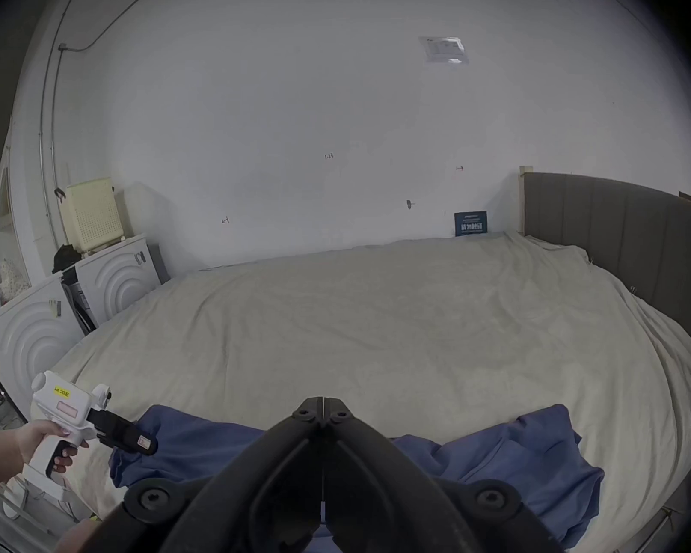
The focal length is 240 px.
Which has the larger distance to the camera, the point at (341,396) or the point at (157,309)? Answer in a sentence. Measured from the camera, the farther of the point at (341,396) and the point at (157,309) is the point at (157,309).
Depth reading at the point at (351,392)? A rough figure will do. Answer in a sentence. Seen from the camera, the point at (351,392) lies at a depth of 35 cm.
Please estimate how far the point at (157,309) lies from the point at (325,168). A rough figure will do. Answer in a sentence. The estimated distance from the point at (325,168) to the point at (157,309) is 97 cm.
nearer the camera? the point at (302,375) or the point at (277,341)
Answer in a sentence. In this photo, of the point at (302,375) and the point at (277,341), the one closer to the camera is the point at (302,375).
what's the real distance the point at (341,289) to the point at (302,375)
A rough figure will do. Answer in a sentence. A string stretched from the point at (341,289) to the point at (302,375) would measure 34 cm.
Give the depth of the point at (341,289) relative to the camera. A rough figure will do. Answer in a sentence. In camera coordinates, the point at (341,289) has a depth of 70 cm.
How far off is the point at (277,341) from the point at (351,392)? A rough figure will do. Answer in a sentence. The distance separating the point at (351,392) and the point at (277,341) is roughly 22 cm.
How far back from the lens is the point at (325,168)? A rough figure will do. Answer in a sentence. The point at (325,168) appears at a camera distance of 108 cm.
